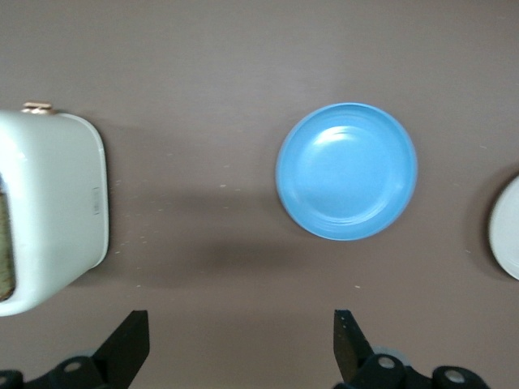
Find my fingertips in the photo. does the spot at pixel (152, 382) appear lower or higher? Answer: In the photo, the spot at pixel (152, 382) appears lower than the fingertips.
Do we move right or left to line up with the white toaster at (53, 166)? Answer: From what I can see, left.
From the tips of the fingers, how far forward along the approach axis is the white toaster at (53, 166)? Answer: Still 7.3 in.
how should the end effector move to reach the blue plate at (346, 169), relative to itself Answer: You'd move 5.3 in to the right, 3.0 in up and 12.1 in forward.
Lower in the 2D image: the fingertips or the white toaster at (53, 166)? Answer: In the 2D image, the fingertips appear lower than the white toaster at (53, 166).
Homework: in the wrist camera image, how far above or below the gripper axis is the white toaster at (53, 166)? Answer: Move 3.2 in up.
